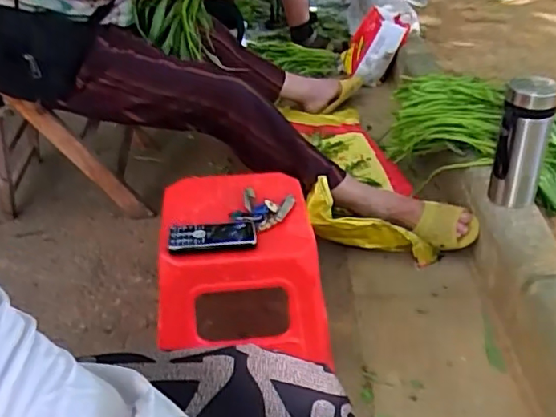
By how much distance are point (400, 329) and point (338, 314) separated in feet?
0.378

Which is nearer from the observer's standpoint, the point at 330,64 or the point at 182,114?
the point at 182,114

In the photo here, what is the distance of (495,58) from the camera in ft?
5.885

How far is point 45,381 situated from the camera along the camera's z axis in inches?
10.98

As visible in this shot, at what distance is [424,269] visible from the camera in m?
1.107

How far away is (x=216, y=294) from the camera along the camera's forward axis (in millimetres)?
795

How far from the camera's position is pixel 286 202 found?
2.738 feet

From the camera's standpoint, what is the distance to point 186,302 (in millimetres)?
789

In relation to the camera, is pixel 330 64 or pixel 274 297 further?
pixel 330 64

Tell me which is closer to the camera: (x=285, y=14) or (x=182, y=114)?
(x=182, y=114)

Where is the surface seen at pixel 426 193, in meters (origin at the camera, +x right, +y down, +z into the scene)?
(0.328, -0.033, 1.243)

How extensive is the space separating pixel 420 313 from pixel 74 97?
2.417 ft

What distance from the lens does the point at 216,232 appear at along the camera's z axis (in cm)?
78.4

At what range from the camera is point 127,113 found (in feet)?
3.342

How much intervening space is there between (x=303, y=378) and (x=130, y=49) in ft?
2.682

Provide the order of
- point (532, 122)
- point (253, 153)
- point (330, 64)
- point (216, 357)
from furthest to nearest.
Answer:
point (330, 64) → point (253, 153) → point (532, 122) → point (216, 357)

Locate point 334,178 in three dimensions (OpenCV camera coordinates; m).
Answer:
(0.109, -0.058, 1.074)

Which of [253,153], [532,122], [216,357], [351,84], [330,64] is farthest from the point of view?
[330,64]

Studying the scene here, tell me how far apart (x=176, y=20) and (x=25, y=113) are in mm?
351

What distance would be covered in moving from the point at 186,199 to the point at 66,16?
0.381 meters

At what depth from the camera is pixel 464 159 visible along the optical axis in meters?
1.196

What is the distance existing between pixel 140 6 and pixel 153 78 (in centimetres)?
20.1

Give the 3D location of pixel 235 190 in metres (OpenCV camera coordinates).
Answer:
(-0.068, -0.029, 0.894)
